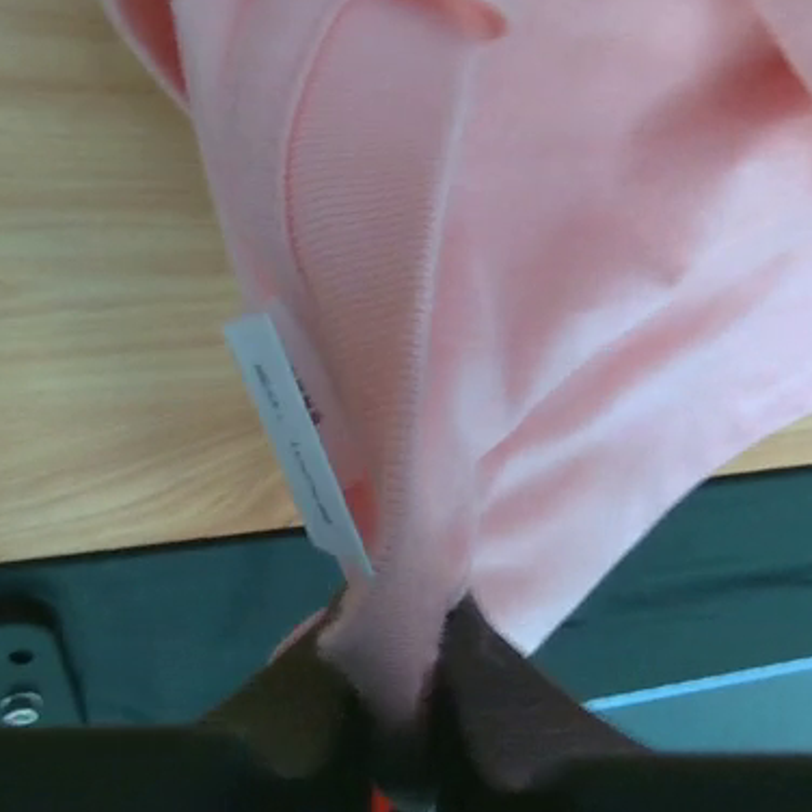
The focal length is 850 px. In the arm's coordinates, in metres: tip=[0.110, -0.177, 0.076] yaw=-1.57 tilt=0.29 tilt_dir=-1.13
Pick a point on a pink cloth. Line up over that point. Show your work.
Pink cloth: pixel (597, 204)
Where the gripper would land: (331, 352)
Offset right in the image: about 0.055 m
Offset up in the image: about 0.038 m
Image right, in the arm's axes = (cos(yaw), sin(yaw)) = (cos(-1.57), sin(-1.57)) = (0.001, -1.000)
Image up, in the arm's axes = (-sin(yaw), cos(yaw)) = (1.000, 0.001)
Move = offset right * image right + offset up * image up = 0.055 * (0.001, -1.000) + 0.038 * (1.000, 0.001) = (0.038, -0.055) m
New position = tip + move = (0.110, -0.177) + (0.038, -0.055) = (0.148, -0.232) m
Distance to move = sqrt(0.038^2 + (-0.055)^2) = 0.067 m
Lined up before moving (within 0.02 m)? 0.067 >= 0.02, so no
